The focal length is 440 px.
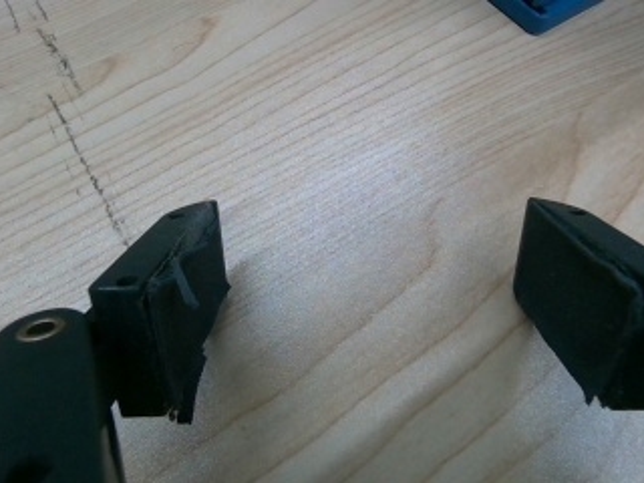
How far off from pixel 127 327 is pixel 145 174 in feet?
0.228

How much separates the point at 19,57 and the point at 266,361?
0.427 feet

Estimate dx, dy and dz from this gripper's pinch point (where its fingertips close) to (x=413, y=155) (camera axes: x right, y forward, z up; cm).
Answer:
(1.6, 1.6, 2.0)

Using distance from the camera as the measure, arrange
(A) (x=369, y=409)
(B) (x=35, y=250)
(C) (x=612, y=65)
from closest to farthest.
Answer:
1. (A) (x=369, y=409)
2. (B) (x=35, y=250)
3. (C) (x=612, y=65)

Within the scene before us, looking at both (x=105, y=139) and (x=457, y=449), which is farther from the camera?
(x=105, y=139)

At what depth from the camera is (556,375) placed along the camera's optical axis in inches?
3.78

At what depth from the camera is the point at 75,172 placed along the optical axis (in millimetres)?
125

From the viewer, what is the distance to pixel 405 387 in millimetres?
96

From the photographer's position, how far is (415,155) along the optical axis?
12.3cm

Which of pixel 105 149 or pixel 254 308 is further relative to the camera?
pixel 105 149

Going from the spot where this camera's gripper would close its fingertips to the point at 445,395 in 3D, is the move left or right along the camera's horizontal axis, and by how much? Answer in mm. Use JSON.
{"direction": "right", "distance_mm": 18}

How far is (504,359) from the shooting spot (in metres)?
0.098

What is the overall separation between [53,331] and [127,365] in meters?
0.012

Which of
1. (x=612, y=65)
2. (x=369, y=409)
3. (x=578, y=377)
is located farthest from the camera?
(x=612, y=65)

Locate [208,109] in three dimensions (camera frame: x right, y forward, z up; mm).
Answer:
(-34, 133, 40)

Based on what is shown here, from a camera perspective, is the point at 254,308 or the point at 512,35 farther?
the point at 512,35

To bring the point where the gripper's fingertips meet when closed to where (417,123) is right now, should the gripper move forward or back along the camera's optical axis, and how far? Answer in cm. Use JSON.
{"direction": "forward", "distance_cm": 2.1}

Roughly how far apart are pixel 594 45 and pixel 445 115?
61 mm

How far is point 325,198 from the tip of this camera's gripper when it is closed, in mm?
16

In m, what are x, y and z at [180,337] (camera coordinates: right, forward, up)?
(-0.024, 0.074, -0.016)

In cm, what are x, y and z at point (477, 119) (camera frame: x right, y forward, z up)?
(4.7, 12.8, 3.6)

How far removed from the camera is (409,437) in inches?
3.62

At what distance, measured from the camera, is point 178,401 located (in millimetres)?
72

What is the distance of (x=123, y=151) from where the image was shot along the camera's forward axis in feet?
0.419

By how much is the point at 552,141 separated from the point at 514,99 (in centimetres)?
1.8

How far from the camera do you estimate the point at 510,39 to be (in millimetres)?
143
